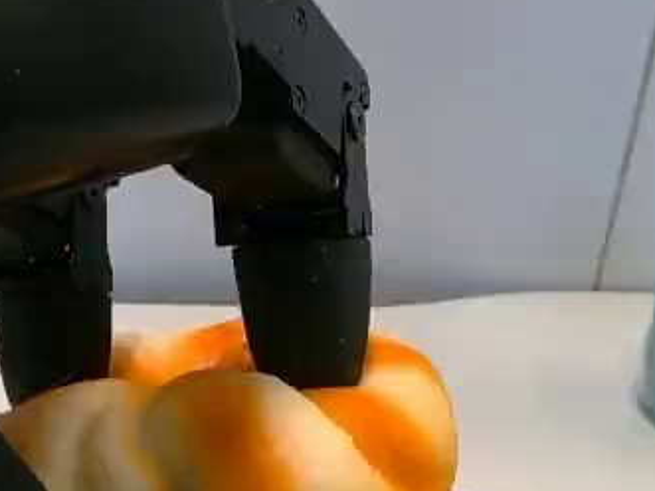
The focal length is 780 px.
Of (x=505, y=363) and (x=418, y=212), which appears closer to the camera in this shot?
(x=505, y=363)

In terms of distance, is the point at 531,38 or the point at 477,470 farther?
the point at 531,38

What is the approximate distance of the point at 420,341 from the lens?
434mm

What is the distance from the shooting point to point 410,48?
0.437 meters

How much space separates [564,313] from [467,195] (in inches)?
3.62

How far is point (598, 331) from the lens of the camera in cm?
45.8

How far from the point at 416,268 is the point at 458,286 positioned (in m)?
0.030

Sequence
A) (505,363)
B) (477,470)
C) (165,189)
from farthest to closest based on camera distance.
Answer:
(165,189) → (505,363) → (477,470)

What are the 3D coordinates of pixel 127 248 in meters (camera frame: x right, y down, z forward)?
(-0.125, 0.002, 0.483)

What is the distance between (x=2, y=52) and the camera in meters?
0.063

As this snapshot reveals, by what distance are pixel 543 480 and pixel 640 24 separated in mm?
253

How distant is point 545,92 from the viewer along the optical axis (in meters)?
0.452

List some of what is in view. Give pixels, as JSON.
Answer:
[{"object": "bread", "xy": [262, 464]}]

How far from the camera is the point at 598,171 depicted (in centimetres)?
47.6

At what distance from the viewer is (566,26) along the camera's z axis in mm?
437

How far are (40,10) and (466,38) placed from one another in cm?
39.4

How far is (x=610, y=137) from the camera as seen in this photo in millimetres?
467

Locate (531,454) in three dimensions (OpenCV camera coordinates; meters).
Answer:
(0.088, 0.091, 0.340)
